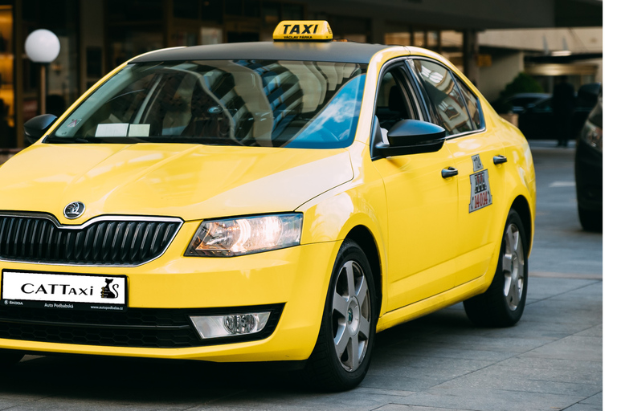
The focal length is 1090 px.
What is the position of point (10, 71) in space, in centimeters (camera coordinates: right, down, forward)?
(-499, -226, 1827)

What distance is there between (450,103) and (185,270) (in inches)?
105

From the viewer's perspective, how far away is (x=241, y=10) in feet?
76.6

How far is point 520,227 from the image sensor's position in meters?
7.06

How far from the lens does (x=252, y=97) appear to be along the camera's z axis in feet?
18.0

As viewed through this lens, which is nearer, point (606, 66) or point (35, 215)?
point (606, 66)

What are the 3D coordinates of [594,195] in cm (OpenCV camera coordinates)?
(322, -11, 1223)

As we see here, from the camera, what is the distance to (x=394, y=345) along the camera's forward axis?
6.20 meters

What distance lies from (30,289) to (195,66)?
73.2 inches

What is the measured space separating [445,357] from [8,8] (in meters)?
14.0

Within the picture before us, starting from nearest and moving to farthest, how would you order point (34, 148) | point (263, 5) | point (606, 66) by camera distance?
1. point (606, 66)
2. point (34, 148)
3. point (263, 5)

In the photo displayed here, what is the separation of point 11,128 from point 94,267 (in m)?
14.6

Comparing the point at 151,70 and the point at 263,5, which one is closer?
the point at 151,70

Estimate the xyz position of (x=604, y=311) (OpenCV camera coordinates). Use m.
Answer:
(0.98, 0.35, 3.59)

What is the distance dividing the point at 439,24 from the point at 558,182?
50.7 ft

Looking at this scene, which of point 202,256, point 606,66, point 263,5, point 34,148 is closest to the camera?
point 606,66

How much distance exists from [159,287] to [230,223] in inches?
15.4

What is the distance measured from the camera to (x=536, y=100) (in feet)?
139

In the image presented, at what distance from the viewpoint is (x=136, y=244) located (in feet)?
14.4

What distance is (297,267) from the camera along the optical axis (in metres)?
4.51

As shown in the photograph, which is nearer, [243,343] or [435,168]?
[243,343]

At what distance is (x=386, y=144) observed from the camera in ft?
17.5

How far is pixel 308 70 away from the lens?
562cm
